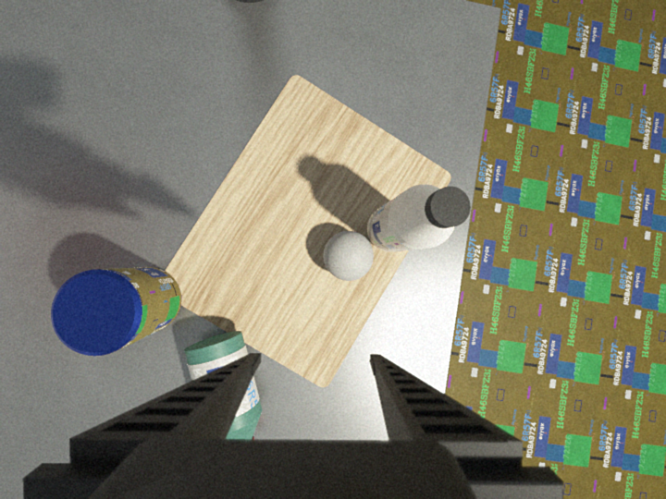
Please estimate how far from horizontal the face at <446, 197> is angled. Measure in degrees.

0 deg.

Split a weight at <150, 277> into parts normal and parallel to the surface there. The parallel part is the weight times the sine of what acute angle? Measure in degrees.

90 deg.

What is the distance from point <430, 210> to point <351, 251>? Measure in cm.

13 centimetres.

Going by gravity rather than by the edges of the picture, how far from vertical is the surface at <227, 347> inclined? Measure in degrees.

53 deg.

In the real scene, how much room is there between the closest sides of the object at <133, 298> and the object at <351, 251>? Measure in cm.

17 centimetres.

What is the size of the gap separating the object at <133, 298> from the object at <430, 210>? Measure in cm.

23 centimetres.

